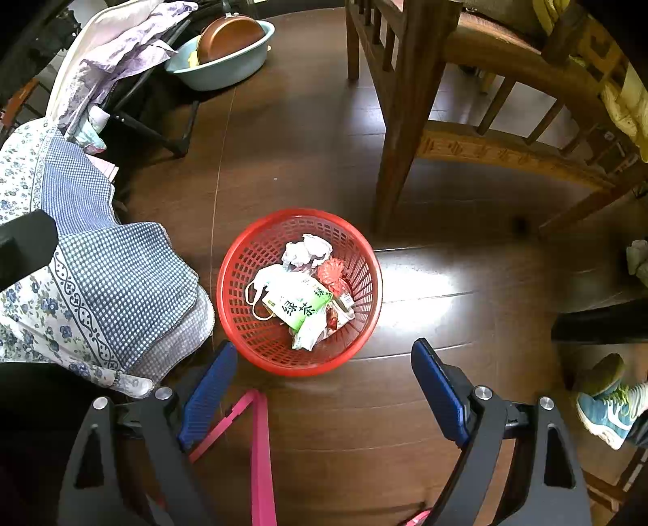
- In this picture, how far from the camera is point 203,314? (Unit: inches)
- 14.4in
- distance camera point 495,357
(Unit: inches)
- 16.1in
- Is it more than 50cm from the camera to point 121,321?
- Nope
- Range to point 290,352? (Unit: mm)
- 351mm
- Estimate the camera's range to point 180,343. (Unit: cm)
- 31.5cm
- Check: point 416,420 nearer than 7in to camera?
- Nope
